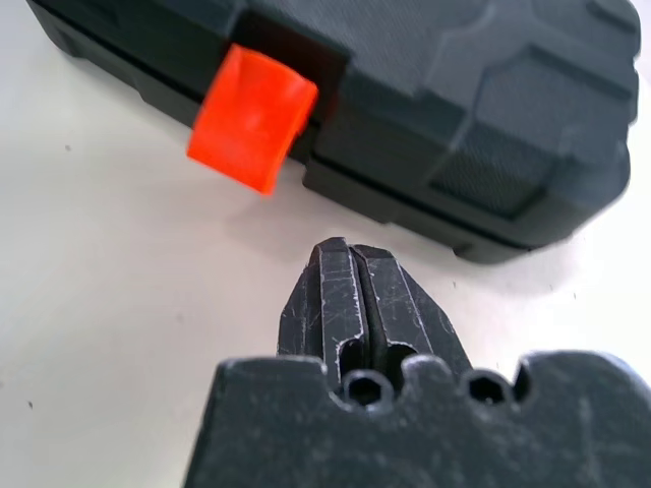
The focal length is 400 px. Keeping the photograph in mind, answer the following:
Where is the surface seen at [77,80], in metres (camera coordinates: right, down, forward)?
(-0.107, -0.069, 0.177)

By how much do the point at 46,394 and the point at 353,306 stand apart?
119 mm

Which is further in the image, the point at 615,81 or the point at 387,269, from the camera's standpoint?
the point at 615,81

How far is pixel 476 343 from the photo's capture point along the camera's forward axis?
0.167m

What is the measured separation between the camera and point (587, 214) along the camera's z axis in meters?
0.133

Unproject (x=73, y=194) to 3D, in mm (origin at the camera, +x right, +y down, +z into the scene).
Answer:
(-96, -17, 156)

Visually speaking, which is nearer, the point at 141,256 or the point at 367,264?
the point at 367,264

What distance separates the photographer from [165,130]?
0.175 meters

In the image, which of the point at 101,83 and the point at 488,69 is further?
the point at 101,83

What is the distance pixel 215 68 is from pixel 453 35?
3.09 inches

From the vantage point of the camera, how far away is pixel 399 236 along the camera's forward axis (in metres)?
0.177

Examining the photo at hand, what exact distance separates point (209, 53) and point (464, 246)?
0.118 meters

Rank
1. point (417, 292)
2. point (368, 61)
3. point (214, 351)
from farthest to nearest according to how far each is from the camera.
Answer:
point (214, 351) > point (368, 61) > point (417, 292)

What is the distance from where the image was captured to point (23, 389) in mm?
128

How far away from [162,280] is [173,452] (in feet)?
0.192

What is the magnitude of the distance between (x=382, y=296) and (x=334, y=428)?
0.031m

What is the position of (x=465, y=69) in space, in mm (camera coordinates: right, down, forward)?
(46, -54, 130)

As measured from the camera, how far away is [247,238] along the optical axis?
0.159m

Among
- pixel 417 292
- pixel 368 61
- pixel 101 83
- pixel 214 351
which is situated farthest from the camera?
pixel 101 83

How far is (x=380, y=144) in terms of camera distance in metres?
0.131

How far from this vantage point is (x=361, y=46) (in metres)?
0.121

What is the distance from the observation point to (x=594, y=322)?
7.37 inches

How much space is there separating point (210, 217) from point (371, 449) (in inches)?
5.22
